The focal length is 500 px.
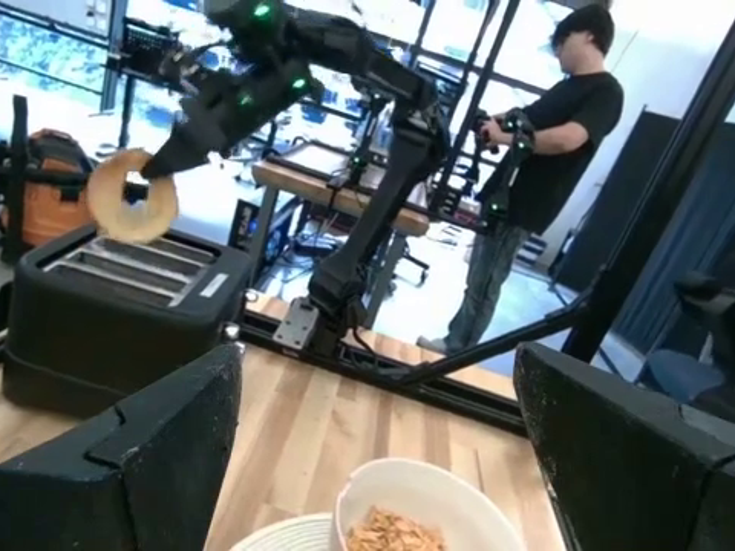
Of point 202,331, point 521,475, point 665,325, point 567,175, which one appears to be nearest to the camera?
point 202,331

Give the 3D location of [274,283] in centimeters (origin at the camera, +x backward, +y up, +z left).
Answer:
(-296.6, -5.1, 56.5)

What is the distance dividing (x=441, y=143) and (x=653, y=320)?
135.19 inches

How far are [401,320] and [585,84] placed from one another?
1.76m

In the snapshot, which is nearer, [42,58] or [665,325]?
[665,325]

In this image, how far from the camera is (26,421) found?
517mm

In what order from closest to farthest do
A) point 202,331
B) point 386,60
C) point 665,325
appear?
point 202,331
point 386,60
point 665,325

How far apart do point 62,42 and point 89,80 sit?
0.40 m

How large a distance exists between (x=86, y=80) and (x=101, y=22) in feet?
1.89

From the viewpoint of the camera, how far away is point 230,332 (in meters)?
0.58

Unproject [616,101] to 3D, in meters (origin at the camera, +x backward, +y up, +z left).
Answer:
(-2.133, 0.724, -1.031)

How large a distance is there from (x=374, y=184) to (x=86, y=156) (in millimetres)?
1639

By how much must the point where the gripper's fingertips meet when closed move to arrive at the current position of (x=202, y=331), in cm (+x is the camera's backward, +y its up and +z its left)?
(-39.9, -3.9, 17.6)

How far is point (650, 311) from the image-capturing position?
142.45 inches

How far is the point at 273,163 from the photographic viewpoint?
2234 millimetres

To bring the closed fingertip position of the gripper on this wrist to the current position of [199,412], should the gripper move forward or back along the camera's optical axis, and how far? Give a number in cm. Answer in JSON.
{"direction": "back", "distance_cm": 3.0}

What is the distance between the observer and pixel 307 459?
0.62 meters

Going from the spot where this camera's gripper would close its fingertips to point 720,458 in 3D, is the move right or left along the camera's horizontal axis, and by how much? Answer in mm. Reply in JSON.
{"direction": "right", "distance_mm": 40}

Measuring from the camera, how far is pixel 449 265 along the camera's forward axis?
4.50m

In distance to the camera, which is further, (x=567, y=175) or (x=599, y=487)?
(x=567, y=175)

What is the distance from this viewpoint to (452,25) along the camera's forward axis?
430.6cm

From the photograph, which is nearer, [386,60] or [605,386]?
[605,386]

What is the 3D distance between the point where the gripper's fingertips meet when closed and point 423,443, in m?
0.67

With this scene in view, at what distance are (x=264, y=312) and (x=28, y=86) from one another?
5331 millimetres

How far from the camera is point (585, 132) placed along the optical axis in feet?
6.96

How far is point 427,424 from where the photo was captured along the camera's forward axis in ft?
2.56

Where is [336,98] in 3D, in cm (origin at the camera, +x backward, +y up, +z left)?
(-58.3, 20.8, 3.8)
